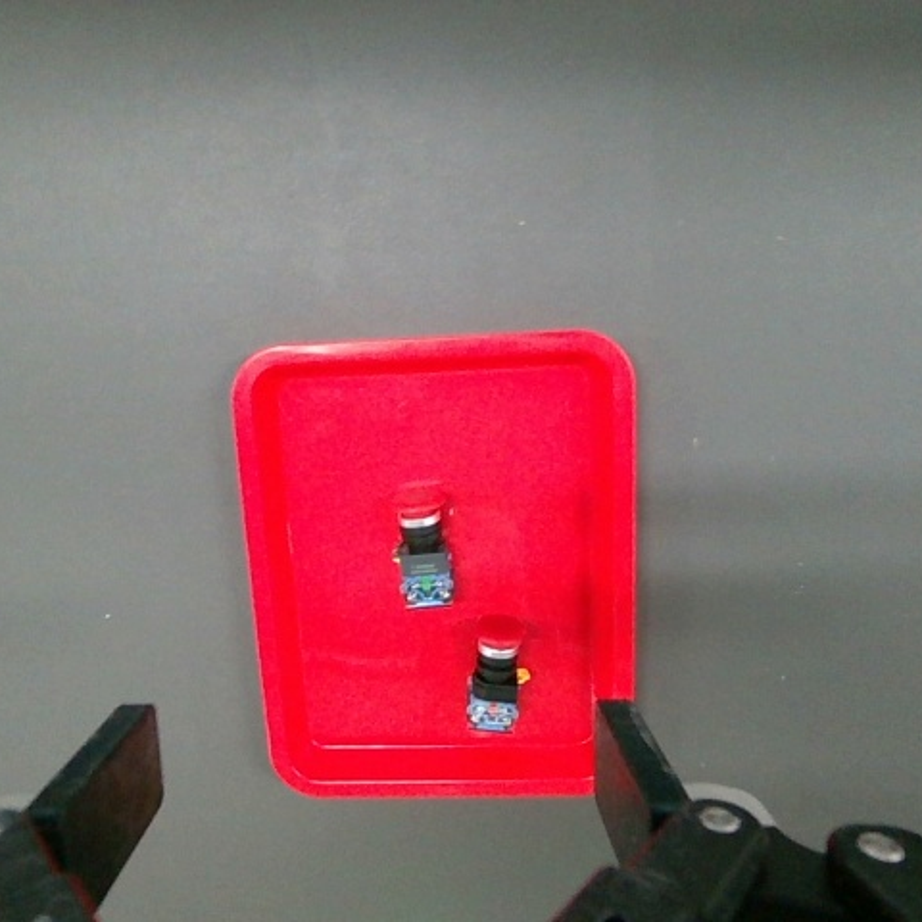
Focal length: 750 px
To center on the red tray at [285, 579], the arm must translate left.
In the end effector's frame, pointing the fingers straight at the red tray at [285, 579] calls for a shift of 9 centimeters to the left and 5 centimeters down.
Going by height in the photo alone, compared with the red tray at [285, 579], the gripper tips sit lower.
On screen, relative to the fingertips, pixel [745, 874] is lower.
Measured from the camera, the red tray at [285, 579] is 55 centimeters away.
